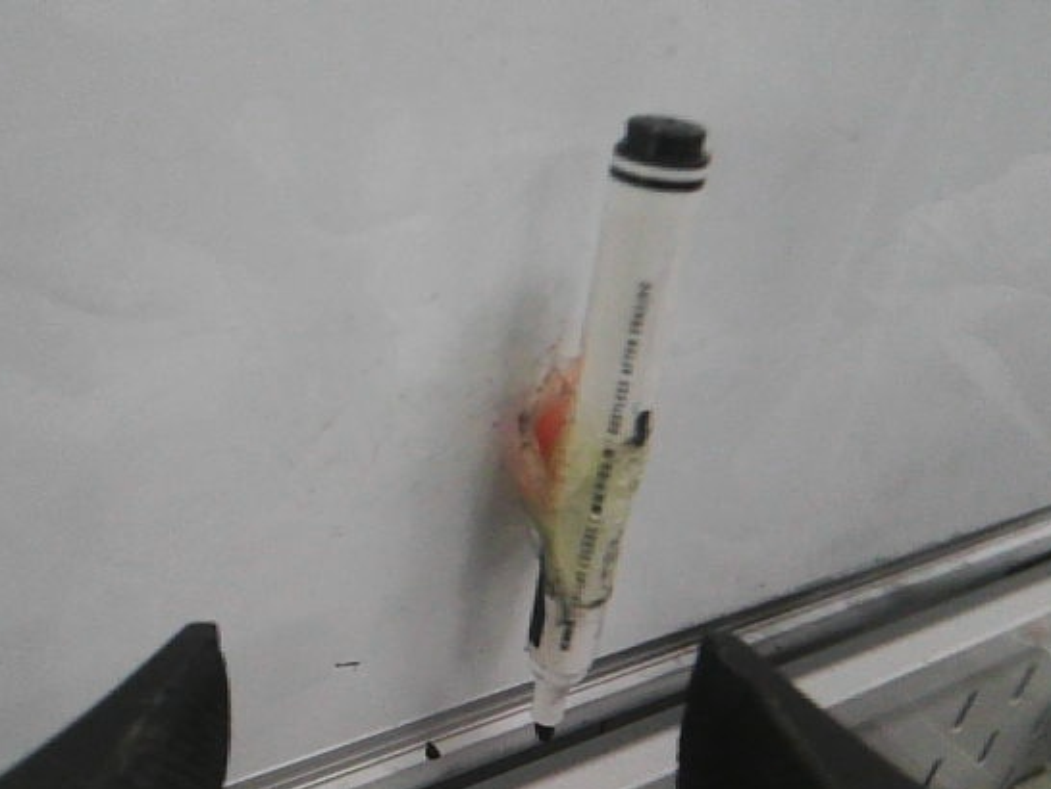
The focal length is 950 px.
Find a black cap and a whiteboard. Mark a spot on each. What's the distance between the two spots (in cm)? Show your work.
Black cap: pixel (657, 139), depth ≈ 14.6 cm
Whiteboard: pixel (216, 279), depth ≈ 14.8 cm
Gap in the image plane ≈ 7.1 cm
Depth gap = 14.8 - 14.6 = 0.2 cm
Straight-line distance = √(gap in the image plane² + depth gap²) = √(7.1² + 0.2²) = 7.1 cm
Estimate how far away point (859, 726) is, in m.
0.355
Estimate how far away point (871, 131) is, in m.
0.198
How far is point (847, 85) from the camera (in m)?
0.189
